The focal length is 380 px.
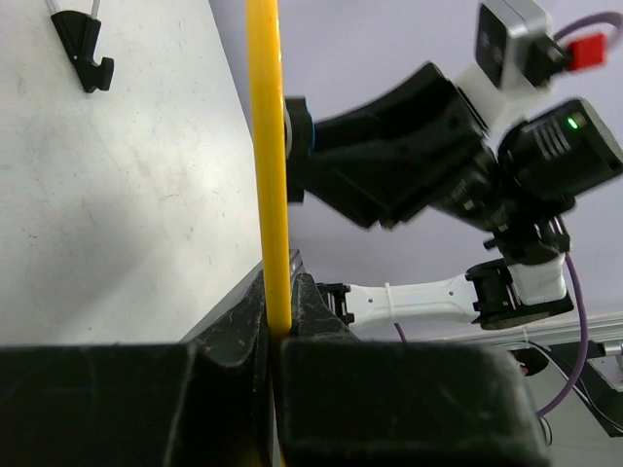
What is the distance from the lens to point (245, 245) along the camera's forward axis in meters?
0.651

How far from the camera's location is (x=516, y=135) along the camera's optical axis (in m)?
0.283

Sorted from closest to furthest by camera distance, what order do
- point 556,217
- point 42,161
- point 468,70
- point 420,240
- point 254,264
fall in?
point 468,70, point 42,161, point 556,217, point 254,264, point 420,240

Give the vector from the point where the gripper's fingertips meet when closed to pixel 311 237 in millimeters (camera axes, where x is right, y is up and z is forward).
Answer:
(21, 15, 732)

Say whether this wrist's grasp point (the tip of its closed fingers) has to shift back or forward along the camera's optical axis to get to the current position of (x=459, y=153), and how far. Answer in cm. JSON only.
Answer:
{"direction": "forward", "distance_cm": 7.9}

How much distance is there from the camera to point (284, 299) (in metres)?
0.089

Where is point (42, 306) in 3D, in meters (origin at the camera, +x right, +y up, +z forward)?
(-0.195, -0.052, 0.281)

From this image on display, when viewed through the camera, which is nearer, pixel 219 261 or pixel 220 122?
pixel 219 261

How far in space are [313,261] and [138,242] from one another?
0.541 m

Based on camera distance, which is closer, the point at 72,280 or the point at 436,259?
the point at 72,280

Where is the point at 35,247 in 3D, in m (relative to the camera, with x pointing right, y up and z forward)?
(-0.204, -0.008, 0.286)

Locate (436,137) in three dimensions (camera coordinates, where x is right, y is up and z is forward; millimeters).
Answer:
(80, 60, 230)

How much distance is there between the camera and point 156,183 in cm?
44.8

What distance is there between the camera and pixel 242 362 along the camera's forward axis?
0.063 metres

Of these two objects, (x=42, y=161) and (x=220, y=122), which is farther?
(x=220, y=122)

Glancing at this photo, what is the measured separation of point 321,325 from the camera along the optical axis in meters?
0.091

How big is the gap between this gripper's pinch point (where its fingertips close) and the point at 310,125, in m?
0.119

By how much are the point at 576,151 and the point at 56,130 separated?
0.406 m

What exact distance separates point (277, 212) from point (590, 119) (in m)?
0.266

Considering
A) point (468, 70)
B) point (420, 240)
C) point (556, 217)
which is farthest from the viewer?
point (420, 240)

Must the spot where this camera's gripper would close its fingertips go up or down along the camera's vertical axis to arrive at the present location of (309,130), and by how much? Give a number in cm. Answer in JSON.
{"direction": "up", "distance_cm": 8.1}

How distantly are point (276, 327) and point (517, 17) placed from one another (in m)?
0.222

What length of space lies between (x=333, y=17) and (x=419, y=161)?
2.095 ft

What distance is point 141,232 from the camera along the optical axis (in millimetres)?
406

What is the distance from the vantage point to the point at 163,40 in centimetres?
53.7

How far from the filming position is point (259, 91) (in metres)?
0.068

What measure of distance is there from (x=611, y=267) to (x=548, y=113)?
28.27 inches
